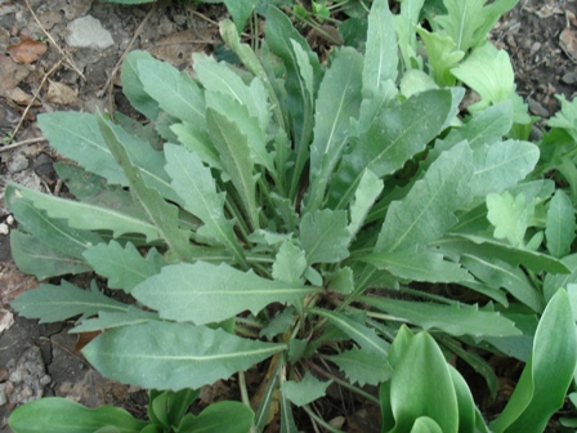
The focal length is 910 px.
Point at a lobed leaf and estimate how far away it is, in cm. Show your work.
Position in the image: (173, 355)
Edges: (83, 352), (283, 347)
Size in pixels = √((283 - 83)² + (352 - 347)²) = 200 px
Actual size ≈ 11.0 cm
Depth = focal length · actual size / size in pixels = 910 · 11.0 / 200 = 50.0 cm
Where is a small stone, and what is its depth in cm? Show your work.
Position in the image: (89, 34)
Edges: (68, 30), (113, 40)
Size in pixels = √((113 - 68)² + (40 - 30)²) = 46 px
Actual size ≈ 3.4 cm
Depth = focal length · actual size / size in pixels = 910 · 3.4 / 46 = 67.3 cm
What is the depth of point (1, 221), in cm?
60.0
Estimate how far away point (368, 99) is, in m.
0.585
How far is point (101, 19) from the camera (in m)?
0.672
